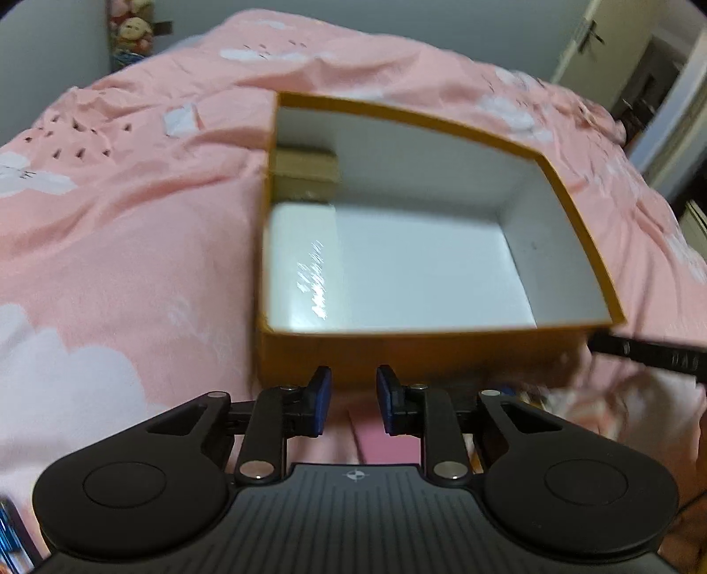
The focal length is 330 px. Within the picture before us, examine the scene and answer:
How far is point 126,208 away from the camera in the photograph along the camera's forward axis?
0.690ft

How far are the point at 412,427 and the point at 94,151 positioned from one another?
0.434 metres

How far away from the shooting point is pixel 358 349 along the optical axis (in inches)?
6.54

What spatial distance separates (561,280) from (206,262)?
12.75 inches

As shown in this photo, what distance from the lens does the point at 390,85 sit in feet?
1.540

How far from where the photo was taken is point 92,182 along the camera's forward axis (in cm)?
23.7

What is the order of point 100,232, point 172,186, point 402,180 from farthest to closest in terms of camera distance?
point 402,180 > point 172,186 > point 100,232

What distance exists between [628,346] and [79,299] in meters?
0.334

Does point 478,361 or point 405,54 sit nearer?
point 478,361

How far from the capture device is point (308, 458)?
0.198m

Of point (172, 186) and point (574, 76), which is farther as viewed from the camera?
point (574, 76)

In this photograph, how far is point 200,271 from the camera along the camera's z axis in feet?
0.609

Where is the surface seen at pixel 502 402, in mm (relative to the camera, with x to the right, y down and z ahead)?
(44, 32, 88)

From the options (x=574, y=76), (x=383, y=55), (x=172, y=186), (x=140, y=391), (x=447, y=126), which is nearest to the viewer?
(x=140, y=391)

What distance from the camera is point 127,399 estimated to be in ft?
0.393

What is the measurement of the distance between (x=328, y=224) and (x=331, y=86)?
1.051 ft

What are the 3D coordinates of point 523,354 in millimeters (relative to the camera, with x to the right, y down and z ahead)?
(122, 43, 217)

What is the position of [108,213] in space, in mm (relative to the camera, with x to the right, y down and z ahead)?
(-195, -65, 200)

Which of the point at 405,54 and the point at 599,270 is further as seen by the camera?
the point at 405,54

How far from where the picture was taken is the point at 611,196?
557 mm

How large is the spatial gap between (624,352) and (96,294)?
326 millimetres

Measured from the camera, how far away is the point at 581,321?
0.870 feet

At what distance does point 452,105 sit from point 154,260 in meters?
0.544
